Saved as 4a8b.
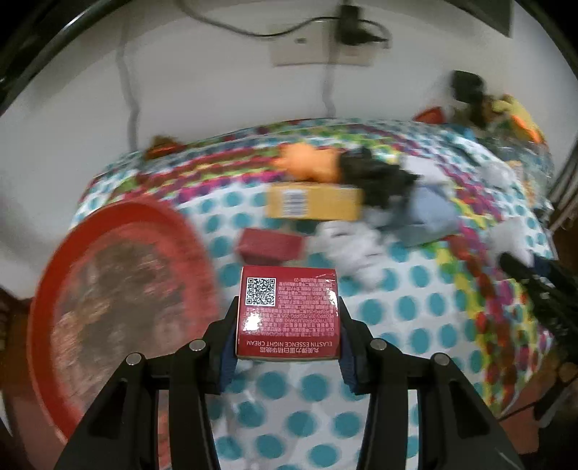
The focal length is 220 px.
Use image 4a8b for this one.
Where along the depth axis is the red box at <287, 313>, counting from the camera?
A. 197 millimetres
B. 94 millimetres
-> B
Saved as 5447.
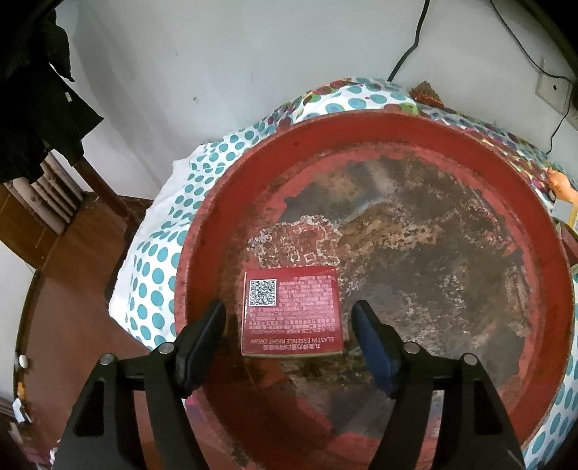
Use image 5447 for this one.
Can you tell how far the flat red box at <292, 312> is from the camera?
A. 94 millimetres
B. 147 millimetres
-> A
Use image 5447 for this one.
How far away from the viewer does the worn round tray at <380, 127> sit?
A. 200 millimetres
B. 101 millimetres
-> A
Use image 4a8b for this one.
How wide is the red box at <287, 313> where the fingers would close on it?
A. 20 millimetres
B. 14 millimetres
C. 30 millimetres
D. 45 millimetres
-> D
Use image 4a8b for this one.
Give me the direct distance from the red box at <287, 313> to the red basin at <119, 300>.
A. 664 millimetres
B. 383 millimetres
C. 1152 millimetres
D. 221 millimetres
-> D
